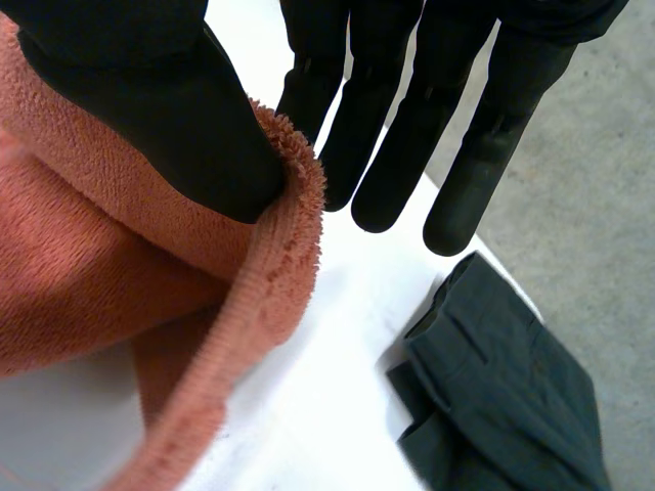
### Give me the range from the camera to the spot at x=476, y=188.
4.6 in.

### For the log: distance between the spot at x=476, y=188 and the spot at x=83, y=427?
7.8 in.

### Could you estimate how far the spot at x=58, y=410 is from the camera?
7.2 in.

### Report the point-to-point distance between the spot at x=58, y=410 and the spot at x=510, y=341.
12.9 in.

